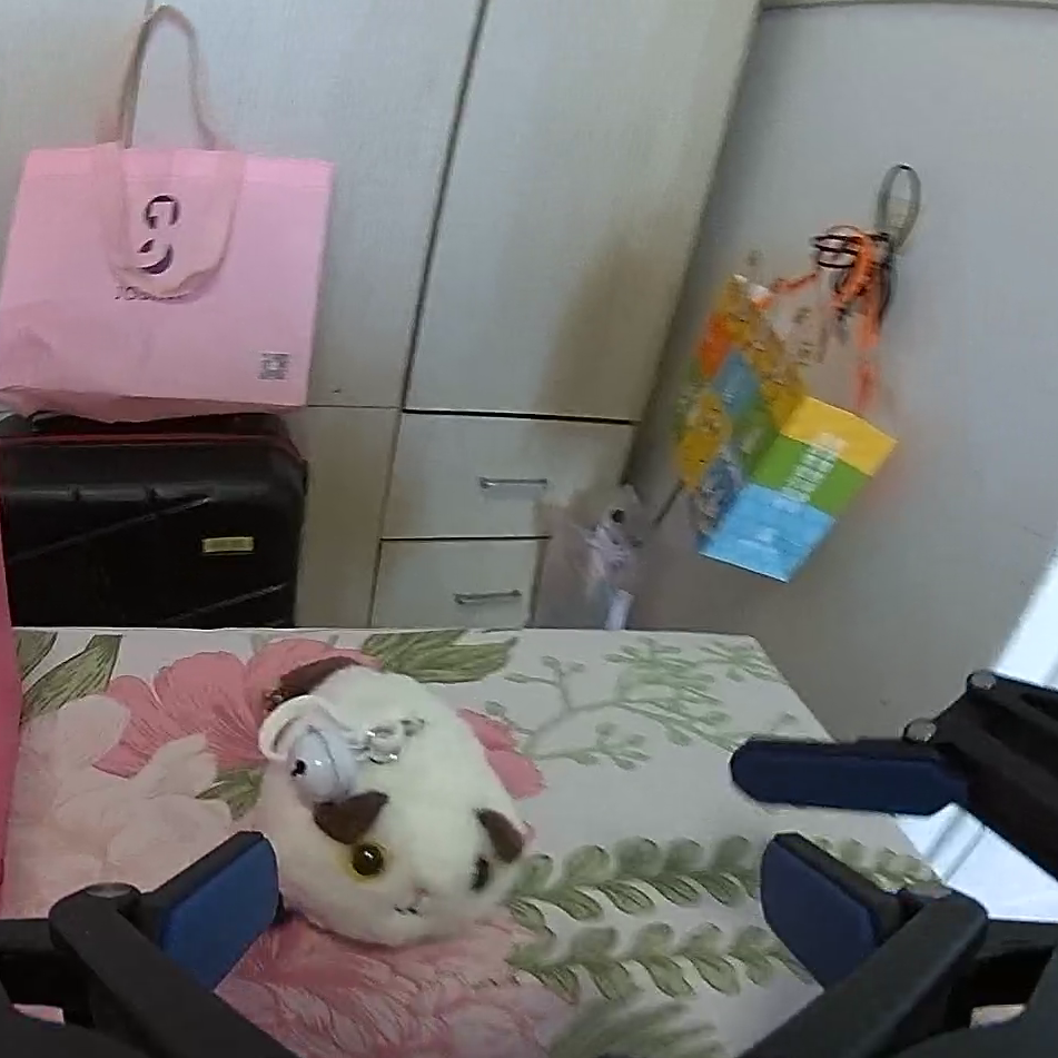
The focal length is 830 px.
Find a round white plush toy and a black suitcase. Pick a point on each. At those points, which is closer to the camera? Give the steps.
Round white plush toy: pixel (389, 818), depth ≈ 21.3 cm
Black suitcase: pixel (172, 522), depth ≈ 71.9 cm
Compare the depths: 21.3 < 71.9
Closer to the camera: round white plush toy
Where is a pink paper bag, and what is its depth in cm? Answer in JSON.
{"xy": [160, 276], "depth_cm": 67.3}
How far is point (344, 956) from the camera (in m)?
0.24
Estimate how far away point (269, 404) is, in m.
0.74
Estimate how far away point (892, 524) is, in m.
0.71
